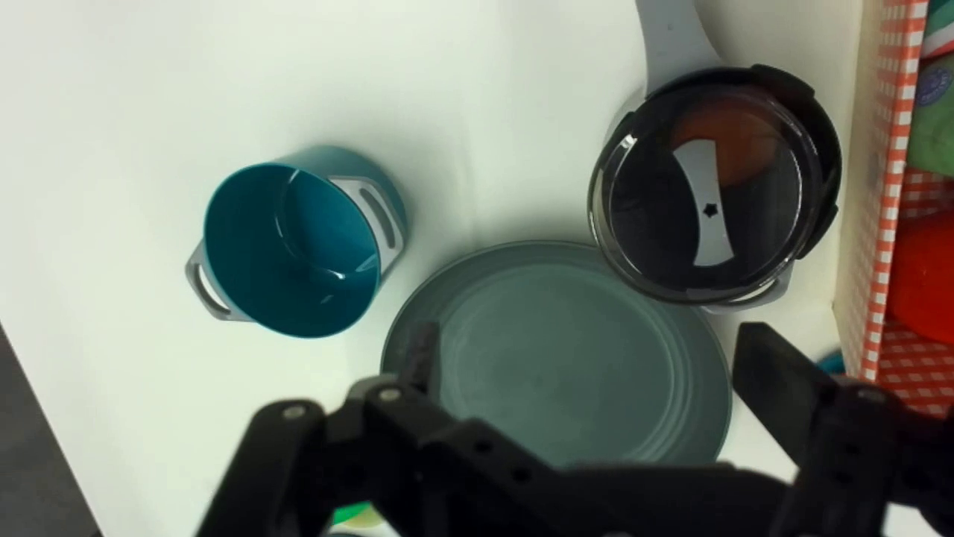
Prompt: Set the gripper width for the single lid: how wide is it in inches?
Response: 4.4 inches

